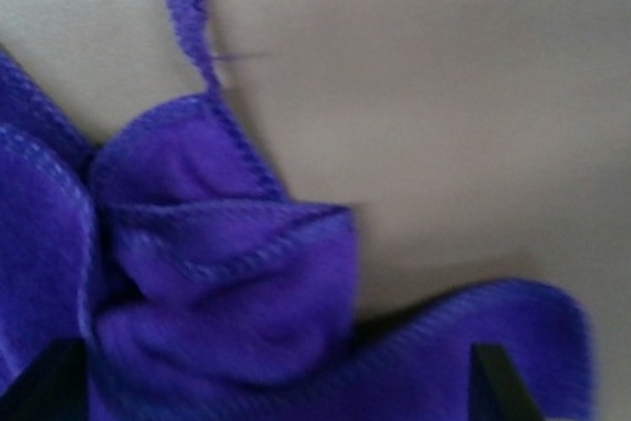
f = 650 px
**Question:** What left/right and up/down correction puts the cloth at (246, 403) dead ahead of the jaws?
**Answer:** 1 cm to the left, then 1 cm down.

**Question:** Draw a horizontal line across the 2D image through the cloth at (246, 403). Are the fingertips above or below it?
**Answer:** Above.

